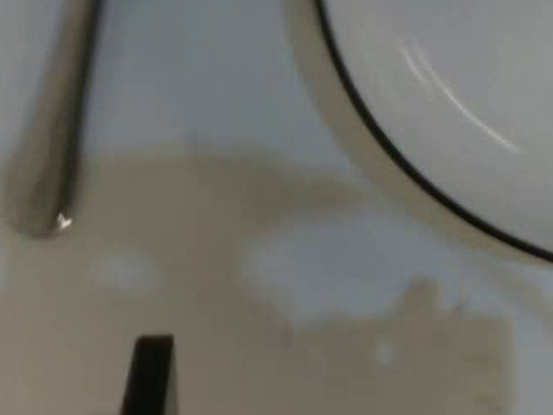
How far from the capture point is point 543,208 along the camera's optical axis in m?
0.299

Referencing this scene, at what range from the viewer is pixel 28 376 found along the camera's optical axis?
1.080 ft

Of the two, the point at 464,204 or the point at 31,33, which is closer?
the point at 464,204

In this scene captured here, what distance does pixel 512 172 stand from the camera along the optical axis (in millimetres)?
301

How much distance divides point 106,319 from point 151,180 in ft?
0.151

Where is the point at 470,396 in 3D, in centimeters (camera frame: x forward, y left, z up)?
(31.9, -5.8, -5.6)

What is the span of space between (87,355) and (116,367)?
0.010 m

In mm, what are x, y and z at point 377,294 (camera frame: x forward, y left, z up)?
(319, -30, -26)

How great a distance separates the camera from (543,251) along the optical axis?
0.285m

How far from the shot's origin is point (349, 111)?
316 millimetres

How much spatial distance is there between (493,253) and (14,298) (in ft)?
0.487

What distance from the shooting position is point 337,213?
31.8cm

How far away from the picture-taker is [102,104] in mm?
322

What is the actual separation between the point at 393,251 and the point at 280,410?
0.060m

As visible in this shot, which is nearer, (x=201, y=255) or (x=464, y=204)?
(x=464, y=204)

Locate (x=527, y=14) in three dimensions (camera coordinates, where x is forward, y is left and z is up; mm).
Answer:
(306, -72, 56)

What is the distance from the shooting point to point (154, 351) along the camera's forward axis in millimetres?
167

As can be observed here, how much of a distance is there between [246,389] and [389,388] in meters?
0.044

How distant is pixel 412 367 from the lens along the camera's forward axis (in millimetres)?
319

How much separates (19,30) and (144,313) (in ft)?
0.319

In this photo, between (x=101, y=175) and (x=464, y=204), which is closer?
(x=464, y=204)
